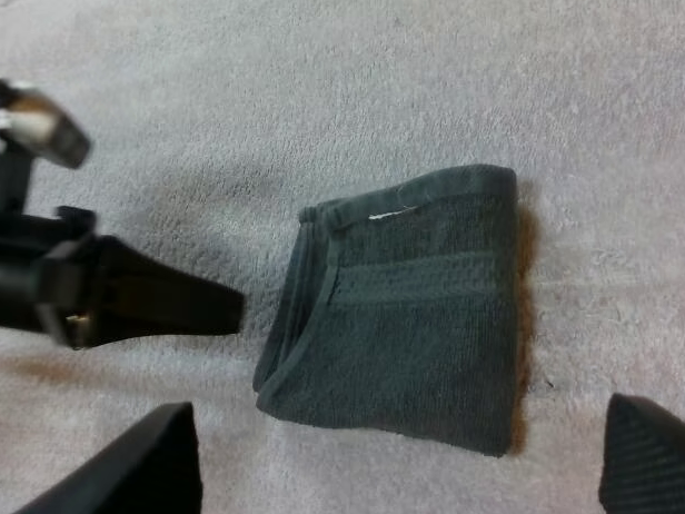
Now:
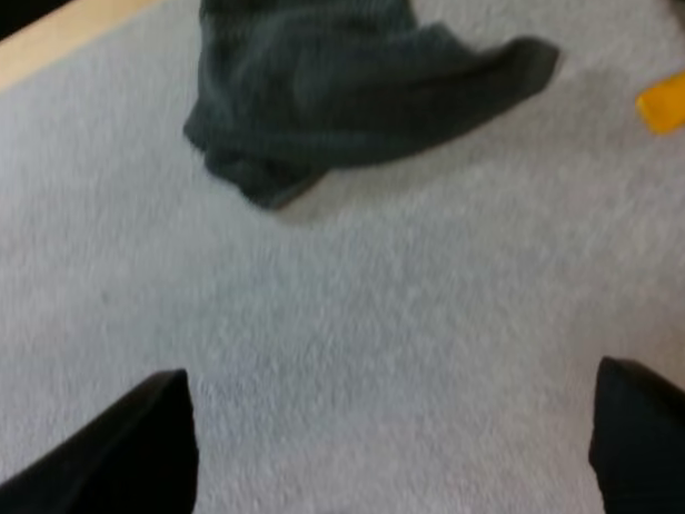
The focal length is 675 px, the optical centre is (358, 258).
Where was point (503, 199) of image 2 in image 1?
out of view
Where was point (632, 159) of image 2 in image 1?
out of view
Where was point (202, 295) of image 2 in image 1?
[503, 30]
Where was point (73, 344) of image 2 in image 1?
[355, 59]
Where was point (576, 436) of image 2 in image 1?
out of view
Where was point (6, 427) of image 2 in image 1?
[276, 125]
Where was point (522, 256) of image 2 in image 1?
out of view
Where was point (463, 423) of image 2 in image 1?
out of view
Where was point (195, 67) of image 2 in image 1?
out of view
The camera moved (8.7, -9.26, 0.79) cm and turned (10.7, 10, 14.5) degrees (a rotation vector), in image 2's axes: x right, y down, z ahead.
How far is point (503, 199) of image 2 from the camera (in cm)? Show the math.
In image 1: out of view, so can't triangulate
Estimated depth: about 38.7 cm
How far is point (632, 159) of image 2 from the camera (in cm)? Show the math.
In image 1: out of view, so can't triangulate
Estimated depth: about 36.9 cm
